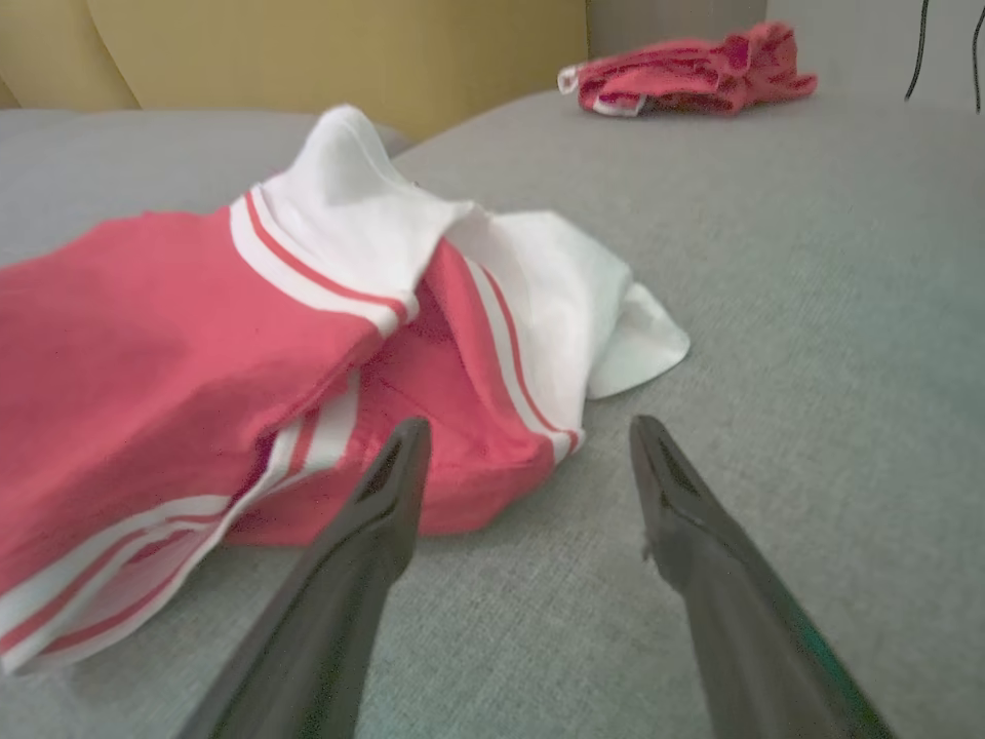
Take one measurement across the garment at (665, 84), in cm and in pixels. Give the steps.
Actual span ≈ 16.1 cm
Opposite edges: (578, 101), (795, 59)
Span in pixels = √((795 − 578)² + (101 − 59)²) = 221 px
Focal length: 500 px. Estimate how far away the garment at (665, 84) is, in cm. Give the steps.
Depth = focal length × actual span / span in pixels = 500 × 16.1 / 221 = 36.4 cm
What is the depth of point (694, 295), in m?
0.215
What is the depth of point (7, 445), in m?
0.118
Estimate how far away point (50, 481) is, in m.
0.111
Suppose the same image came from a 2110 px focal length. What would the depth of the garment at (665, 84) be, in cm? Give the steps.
Depth = focal length × actual span / span in pixels = 2110 × 16.1 / 221 = 153.7 cm
